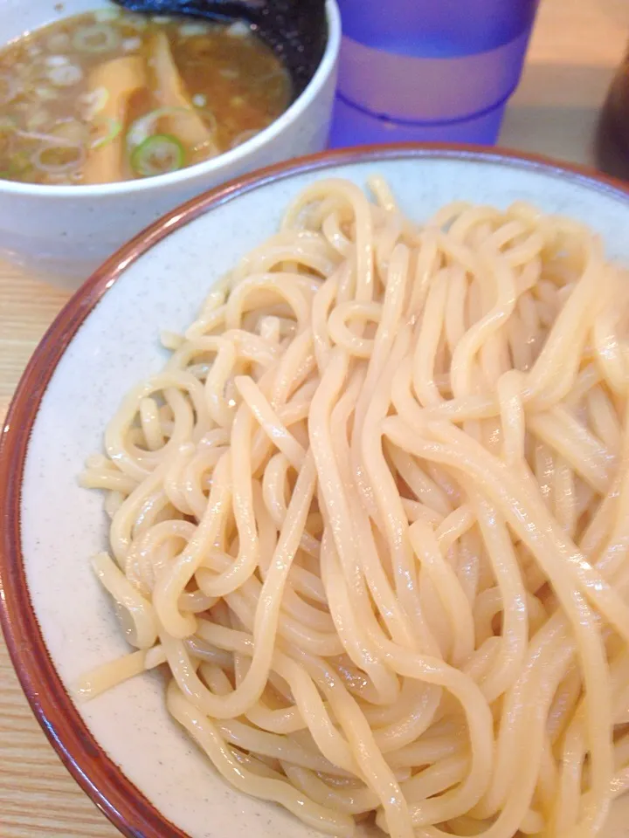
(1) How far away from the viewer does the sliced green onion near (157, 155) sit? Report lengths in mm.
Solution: 307
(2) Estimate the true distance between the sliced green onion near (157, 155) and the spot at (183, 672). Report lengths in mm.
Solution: 160
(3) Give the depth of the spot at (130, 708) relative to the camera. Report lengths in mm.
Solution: 233
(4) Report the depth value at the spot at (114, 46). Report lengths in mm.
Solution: 341
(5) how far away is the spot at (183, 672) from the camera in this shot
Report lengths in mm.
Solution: 242
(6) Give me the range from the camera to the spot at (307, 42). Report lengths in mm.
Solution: 321
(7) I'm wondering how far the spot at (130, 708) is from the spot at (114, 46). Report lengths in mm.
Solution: 226
